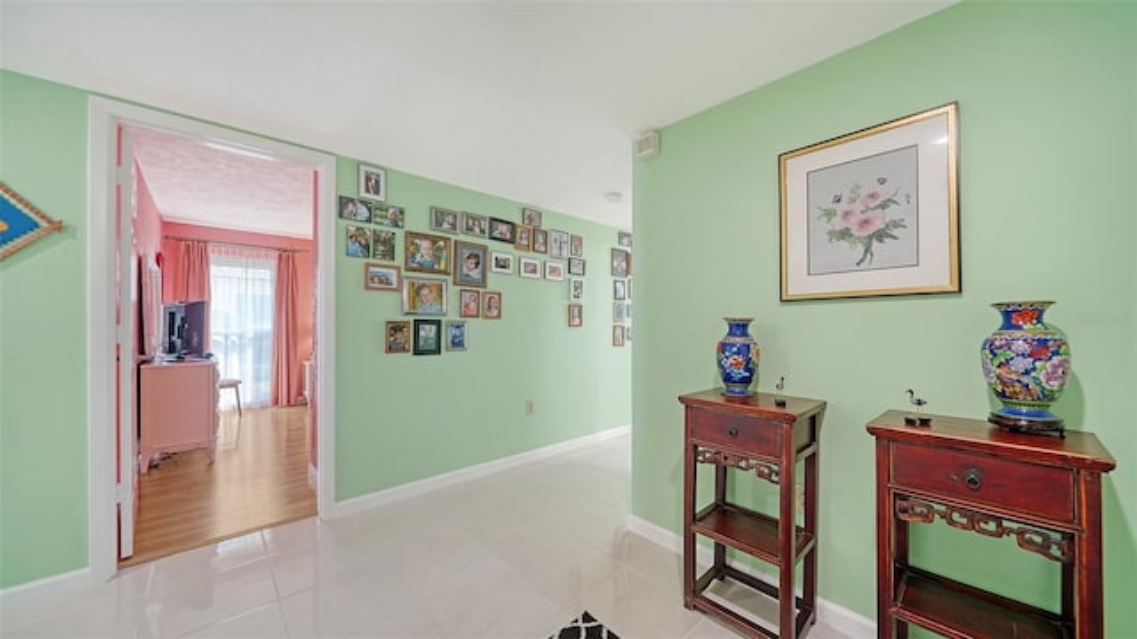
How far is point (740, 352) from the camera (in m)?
1.75
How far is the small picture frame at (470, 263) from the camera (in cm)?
321.0
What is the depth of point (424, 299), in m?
3.00
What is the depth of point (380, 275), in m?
2.80
